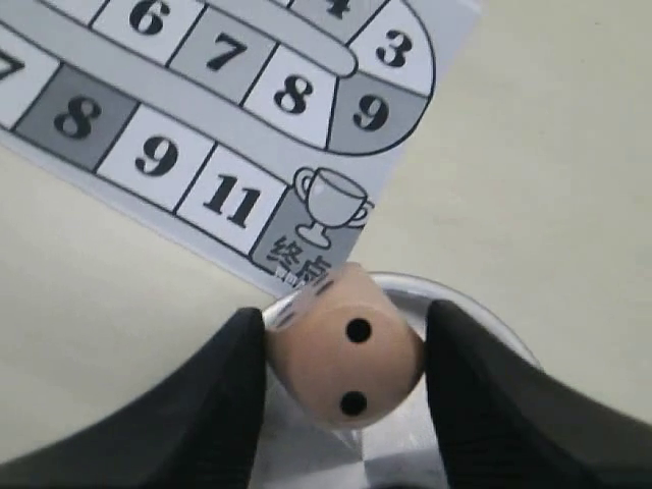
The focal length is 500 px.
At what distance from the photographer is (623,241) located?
29.9cm

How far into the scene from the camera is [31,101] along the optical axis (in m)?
0.269

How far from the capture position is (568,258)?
292 millimetres

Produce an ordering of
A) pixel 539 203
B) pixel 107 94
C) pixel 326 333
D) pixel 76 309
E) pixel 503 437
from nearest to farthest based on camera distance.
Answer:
pixel 503 437, pixel 326 333, pixel 76 309, pixel 107 94, pixel 539 203

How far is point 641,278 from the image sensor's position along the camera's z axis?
0.970ft

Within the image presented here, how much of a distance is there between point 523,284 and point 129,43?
0.849ft

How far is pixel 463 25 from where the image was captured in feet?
1.016

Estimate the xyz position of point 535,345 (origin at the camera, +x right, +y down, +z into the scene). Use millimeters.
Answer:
(117, 67, 280)

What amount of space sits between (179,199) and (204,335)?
7.3cm

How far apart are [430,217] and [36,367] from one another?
8.56 inches

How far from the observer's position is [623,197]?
0.304 m

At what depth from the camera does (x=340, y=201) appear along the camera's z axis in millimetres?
282

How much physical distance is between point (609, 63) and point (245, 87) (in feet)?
0.747

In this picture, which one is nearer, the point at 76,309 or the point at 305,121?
the point at 76,309

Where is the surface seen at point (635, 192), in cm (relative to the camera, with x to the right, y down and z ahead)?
(18.7, -2.0, 30.5)

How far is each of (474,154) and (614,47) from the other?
0.122 meters

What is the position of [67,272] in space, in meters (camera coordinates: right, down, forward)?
(-0.130, 0.024, 0.257)

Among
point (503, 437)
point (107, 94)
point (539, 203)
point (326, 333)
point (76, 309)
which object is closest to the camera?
point (503, 437)

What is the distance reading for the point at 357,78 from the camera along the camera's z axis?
295 mm

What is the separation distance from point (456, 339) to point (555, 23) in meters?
0.288

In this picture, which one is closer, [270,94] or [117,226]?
[117,226]

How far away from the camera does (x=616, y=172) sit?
12.05 inches

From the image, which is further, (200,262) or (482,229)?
(482,229)
